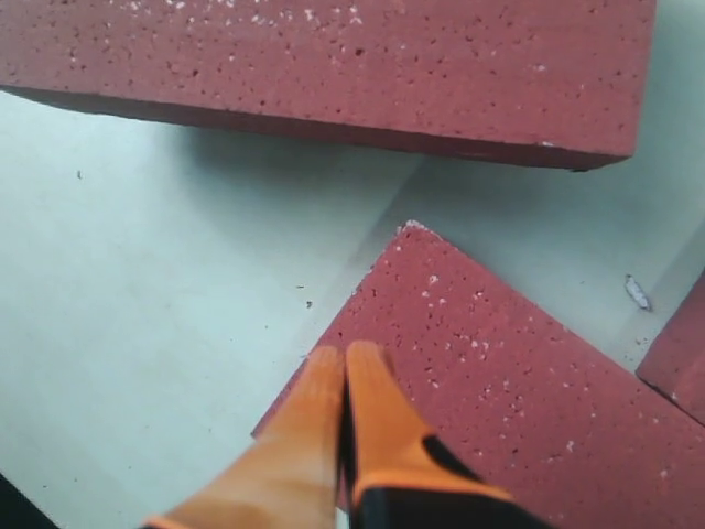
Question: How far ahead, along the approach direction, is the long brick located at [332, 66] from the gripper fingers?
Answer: 94 mm forward.

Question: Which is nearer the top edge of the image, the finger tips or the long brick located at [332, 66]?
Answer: The long brick located at [332, 66].

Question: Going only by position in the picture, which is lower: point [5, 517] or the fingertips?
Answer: Point [5, 517].

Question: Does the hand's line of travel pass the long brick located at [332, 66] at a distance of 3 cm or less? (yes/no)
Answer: No

